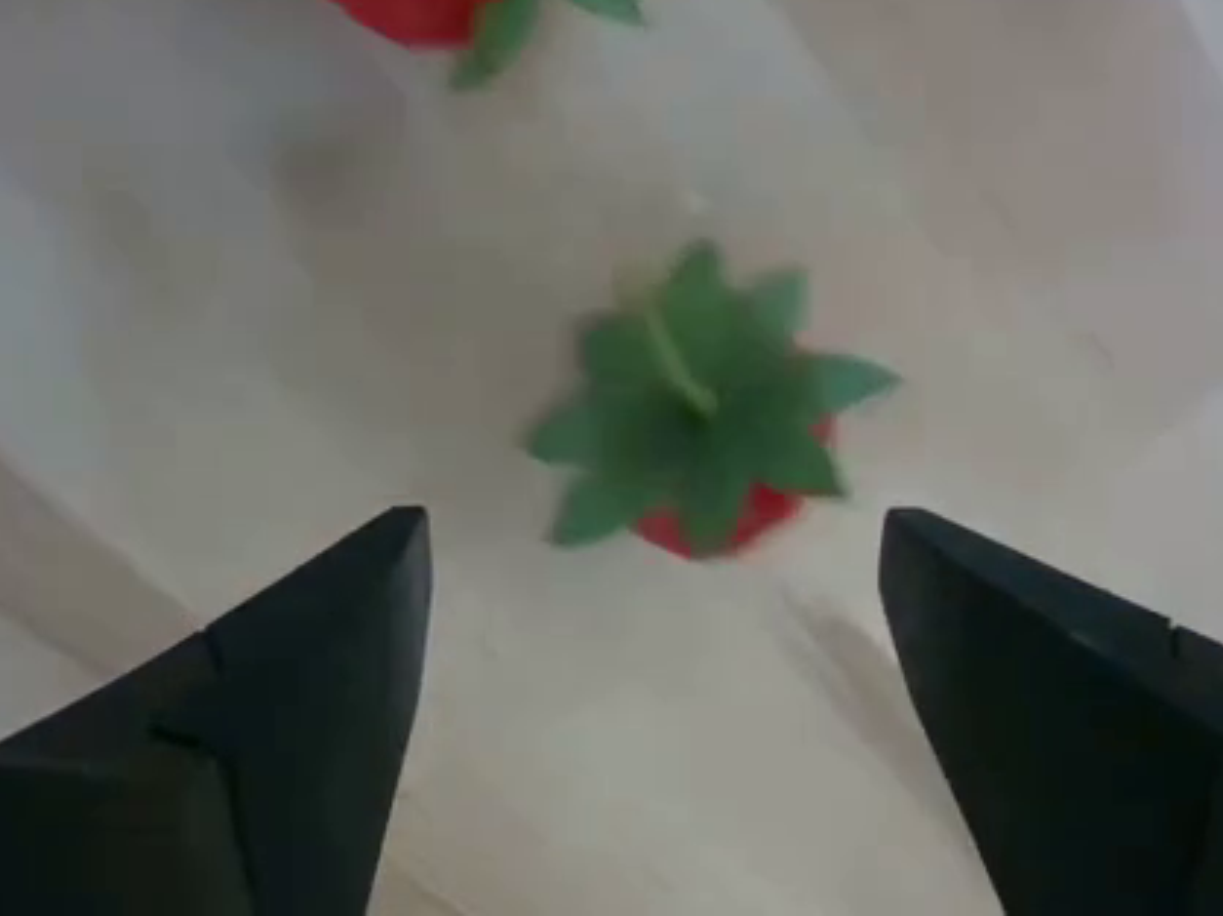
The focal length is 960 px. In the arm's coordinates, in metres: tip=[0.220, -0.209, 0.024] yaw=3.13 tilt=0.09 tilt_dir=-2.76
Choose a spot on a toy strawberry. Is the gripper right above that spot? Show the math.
Toy strawberry: pixel (691, 428)
Spot straight below the gripper: (650, 455)
Error right in the picture ≈ 0.006 m
Error up in the picture ≈ 0.005 m
Picture right, in the arm's axes = (cos(yaw), sin(yaw)) = (cos(3.13), sin(3.13)) = (-1.000, 0.012)
Picture up, in the arm's axes = (-sin(yaw), cos(yaw)) = (-0.012, -1.000)
Move = error right * picture right + error up * picture up = 0.006 * (-1.000, 0.012) + 0.005 * (-0.012, -1.000) = (-0.006, -0.005) m
Goal = tip + move = (0.220, -0.209) + (-0.006, -0.005) = (0.214, -0.214) m
Distance to move = sqrt((-0.006)^2 + (-0.005)^2) = 0.008 m
Lined up (within 0.02 m)? 0.008 < 0.02, so yes
